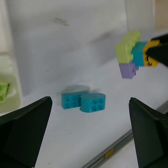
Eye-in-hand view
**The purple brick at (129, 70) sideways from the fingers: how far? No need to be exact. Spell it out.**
Seven centimetres right.

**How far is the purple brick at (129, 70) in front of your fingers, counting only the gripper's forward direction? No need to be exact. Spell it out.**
Nine centimetres.

